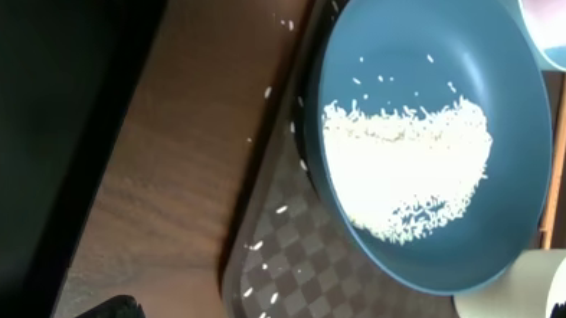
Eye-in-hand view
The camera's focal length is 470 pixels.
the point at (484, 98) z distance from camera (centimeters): 34
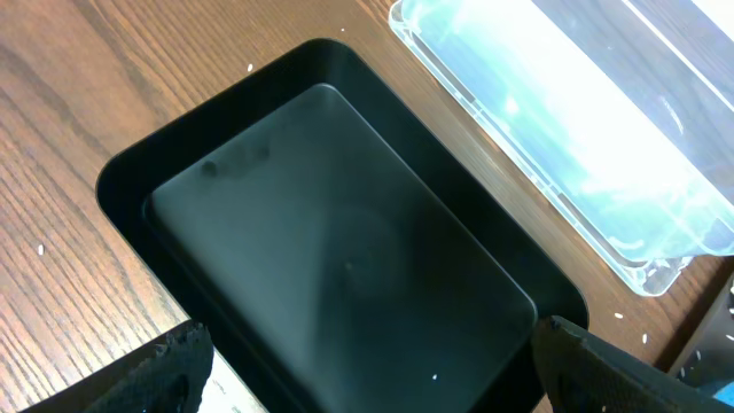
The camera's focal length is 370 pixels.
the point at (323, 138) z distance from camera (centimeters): 28
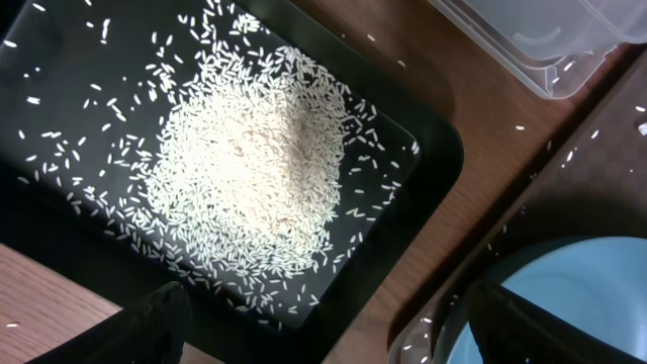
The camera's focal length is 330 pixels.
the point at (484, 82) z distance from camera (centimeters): 22
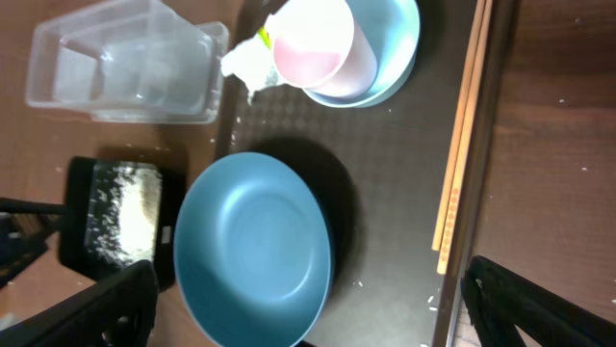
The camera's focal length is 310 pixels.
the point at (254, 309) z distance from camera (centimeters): 35
